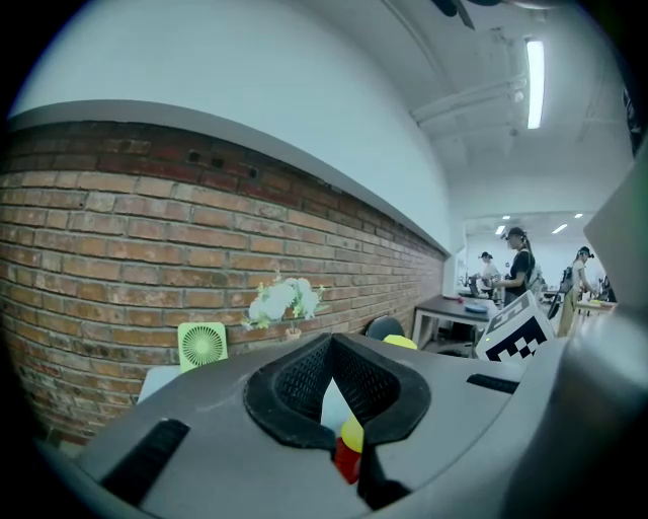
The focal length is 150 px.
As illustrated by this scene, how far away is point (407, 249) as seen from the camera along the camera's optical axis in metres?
1.19

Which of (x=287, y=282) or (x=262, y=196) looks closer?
(x=287, y=282)

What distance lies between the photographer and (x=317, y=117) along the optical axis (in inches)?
16.54

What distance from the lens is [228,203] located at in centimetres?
39.9

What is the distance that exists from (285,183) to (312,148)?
16.3cm

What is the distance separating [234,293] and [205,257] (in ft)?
0.44

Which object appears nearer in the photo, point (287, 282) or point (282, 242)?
point (287, 282)

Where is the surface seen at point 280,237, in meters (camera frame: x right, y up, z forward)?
(-0.164, 0.073, 0.514)

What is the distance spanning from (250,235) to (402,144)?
45.57 inches

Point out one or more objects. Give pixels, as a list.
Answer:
- red cup [344,461]
- yellow cup [351,437]

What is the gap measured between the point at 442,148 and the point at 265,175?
2.88 metres

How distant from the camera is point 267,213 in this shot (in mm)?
482

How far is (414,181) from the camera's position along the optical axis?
0.98 meters

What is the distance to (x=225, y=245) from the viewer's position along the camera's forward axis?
39.9 cm

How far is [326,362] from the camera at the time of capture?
0.09m

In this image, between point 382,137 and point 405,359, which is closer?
point 405,359

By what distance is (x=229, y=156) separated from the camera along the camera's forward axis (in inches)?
15.14

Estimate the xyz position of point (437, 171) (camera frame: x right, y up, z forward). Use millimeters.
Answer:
(1507, 1203, 1685)
